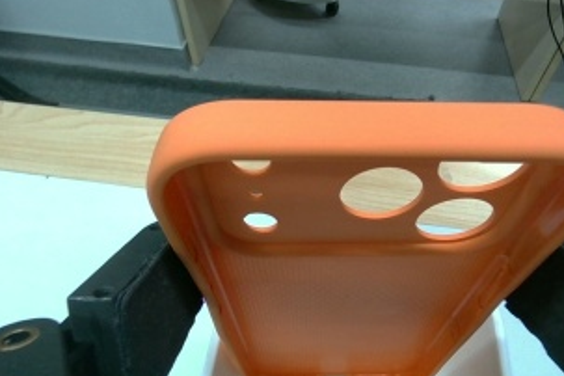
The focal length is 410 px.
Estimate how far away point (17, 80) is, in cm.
136.6
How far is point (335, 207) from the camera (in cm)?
7.5
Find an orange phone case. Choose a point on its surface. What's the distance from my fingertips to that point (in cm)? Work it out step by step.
Where the fingertips would meet: pixel (351, 233), depth ≈ 11.2 cm
Orange phone case: pixel (350, 293), depth ≈ 9.8 cm
Forward = object depth − fingertip depth = 9.8 − 11.2 = -1.4 cm
Right of the fingertips ≈ -0.1 cm
Down from the fingertips ≈ 1.4 cm
Total distance = √(forward² + right² + down²) = √((-1.4)² + (-0.1)² + 1.4²) = 2.0 cm
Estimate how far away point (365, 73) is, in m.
1.437
